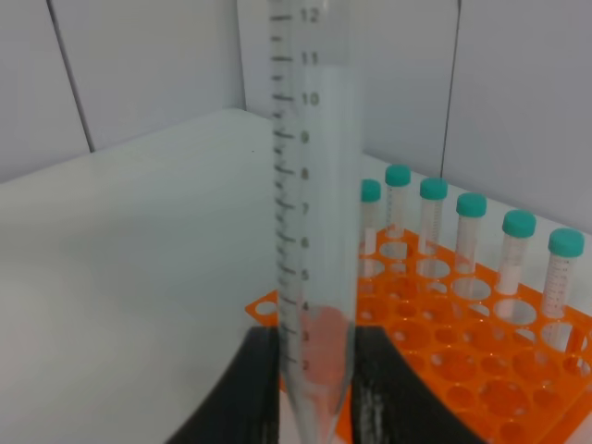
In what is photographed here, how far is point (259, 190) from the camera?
73.6 centimetres

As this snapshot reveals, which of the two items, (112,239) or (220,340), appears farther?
(112,239)

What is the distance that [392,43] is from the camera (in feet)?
2.377

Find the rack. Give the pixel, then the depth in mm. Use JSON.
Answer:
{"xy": [444, 362], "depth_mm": 428}

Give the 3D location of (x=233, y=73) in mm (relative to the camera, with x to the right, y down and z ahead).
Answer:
(-113, -262, 987)

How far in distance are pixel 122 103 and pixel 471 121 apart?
51.3 centimetres

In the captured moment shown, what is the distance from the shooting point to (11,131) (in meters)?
0.769

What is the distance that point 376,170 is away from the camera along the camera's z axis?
782 millimetres

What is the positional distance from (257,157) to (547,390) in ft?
2.458

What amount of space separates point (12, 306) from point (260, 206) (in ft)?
0.956

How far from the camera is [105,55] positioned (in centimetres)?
81.7

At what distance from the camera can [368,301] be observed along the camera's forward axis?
1.604ft

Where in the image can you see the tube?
[314,232]

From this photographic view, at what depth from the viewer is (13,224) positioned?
2.221 feet

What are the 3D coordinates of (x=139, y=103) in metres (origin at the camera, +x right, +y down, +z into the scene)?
(-0.248, -0.187, 0.883)

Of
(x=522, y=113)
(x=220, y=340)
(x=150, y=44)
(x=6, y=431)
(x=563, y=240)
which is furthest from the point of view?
(x=150, y=44)

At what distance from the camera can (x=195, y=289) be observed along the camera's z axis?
560 millimetres

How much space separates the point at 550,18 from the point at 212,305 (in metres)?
0.440

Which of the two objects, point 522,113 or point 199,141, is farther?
point 199,141
